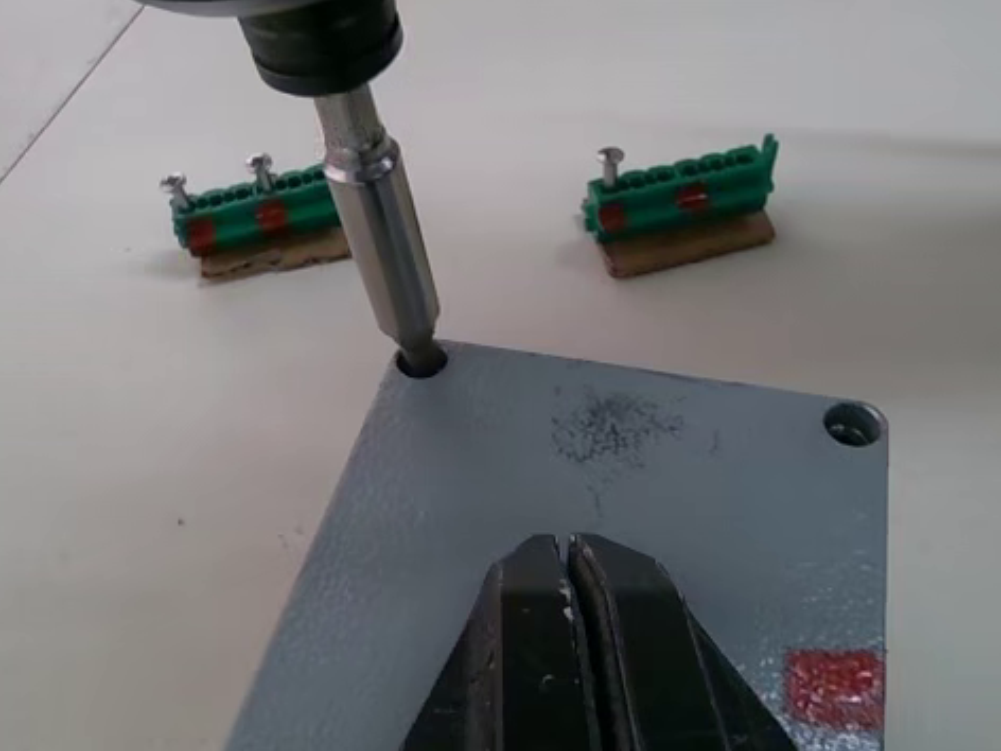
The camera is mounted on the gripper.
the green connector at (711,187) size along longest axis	0.05 meters
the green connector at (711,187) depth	0.21 meters
